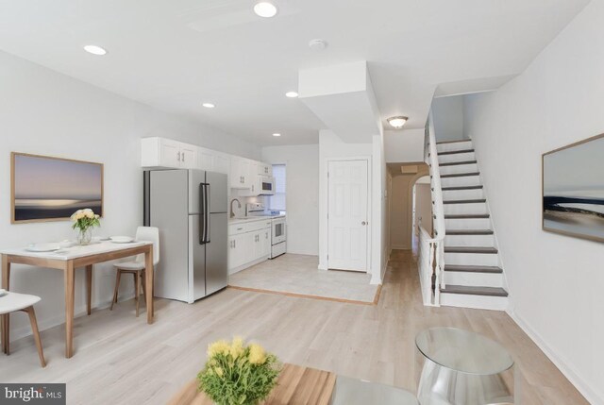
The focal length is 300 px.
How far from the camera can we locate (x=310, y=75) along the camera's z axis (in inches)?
115

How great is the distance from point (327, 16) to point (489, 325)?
3.36m

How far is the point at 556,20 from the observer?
2160 millimetres

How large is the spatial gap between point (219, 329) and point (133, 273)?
60.8 inches

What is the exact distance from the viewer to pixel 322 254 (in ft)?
18.1

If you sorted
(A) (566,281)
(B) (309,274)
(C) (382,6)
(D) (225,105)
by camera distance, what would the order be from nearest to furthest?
(C) (382,6) → (A) (566,281) → (D) (225,105) → (B) (309,274)

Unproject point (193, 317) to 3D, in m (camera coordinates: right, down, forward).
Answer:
(-1.22, 1.30, 3.35)

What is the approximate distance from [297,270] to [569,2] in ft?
15.4

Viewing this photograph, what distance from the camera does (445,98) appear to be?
21.4 ft

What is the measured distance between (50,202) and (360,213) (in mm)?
4248

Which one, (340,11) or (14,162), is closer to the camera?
(340,11)

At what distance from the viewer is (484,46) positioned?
8.29 ft

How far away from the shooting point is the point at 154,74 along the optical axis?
3.08 metres

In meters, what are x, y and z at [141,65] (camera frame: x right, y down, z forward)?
(-1.56, -1.33, 2.89)

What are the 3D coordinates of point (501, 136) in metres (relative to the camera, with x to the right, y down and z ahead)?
(2.55, -0.84, 3.79)

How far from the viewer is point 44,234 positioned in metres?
3.01

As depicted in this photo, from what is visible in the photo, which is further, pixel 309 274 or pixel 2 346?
pixel 309 274

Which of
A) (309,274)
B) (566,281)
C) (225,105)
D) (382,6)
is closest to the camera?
(382,6)

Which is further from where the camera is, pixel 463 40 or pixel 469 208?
pixel 469 208

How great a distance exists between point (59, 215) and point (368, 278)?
424 centimetres

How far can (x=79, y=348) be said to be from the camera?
2607 mm

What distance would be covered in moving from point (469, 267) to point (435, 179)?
1258 mm

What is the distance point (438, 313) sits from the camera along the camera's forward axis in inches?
136
